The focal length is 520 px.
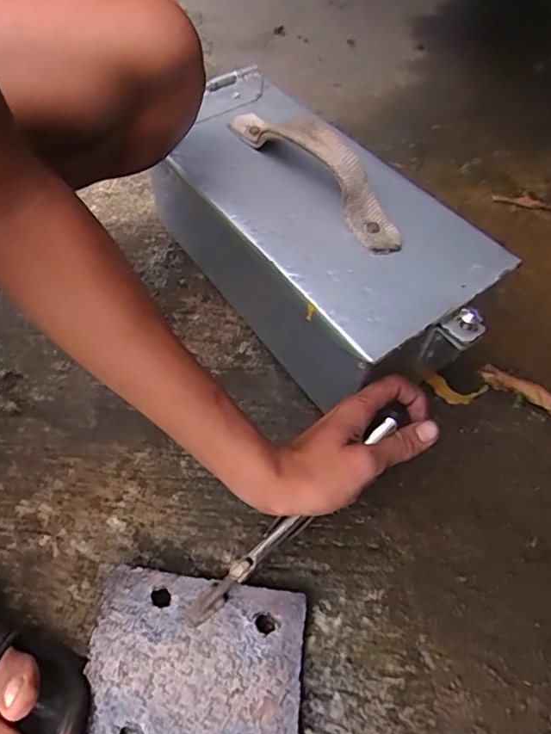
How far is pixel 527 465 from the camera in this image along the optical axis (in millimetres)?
488

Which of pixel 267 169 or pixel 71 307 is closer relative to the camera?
pixel 71 307

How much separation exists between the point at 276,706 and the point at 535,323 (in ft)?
1.486

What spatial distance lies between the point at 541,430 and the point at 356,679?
27.6cm

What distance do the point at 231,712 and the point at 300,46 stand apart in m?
0.921

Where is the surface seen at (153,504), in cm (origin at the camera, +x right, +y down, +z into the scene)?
(-10.9, 12.2, 46.4)

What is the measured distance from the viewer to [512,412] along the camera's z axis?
517 millimetres

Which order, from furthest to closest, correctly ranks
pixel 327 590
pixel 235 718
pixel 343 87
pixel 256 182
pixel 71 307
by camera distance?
pixel 343 87, pixel 256 182, pixel 327 590, pixel 235 718, pixel 71 307

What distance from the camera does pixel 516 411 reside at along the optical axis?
1.697 feet

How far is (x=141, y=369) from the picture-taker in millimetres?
330

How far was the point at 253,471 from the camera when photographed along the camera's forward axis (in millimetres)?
350

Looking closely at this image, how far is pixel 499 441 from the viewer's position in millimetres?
501

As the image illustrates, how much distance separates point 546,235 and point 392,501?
0.425 metres

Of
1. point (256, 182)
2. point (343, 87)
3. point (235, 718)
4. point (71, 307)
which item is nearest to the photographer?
point (71, 307)

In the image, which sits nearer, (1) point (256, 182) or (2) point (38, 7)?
(2) point (38, 7)

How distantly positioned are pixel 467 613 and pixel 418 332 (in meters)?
0.219

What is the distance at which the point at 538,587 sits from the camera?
434mm

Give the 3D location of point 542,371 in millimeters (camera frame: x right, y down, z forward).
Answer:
(270, 3, 554)

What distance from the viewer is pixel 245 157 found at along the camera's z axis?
1.591 ft

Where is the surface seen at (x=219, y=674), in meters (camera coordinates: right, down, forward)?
(-0.040, 0.215, 0.377)

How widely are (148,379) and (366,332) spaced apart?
0.158 m

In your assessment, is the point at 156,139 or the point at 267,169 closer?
the point at 156,139

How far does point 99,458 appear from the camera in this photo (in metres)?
0.481
